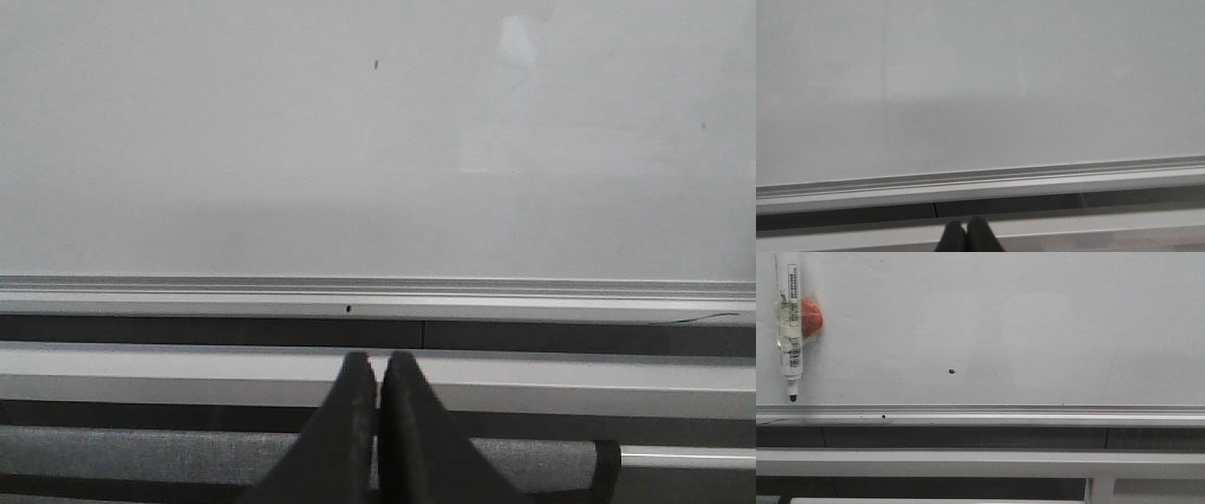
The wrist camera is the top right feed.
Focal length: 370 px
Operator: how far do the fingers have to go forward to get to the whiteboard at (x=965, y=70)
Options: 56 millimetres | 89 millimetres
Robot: 89 millimetres
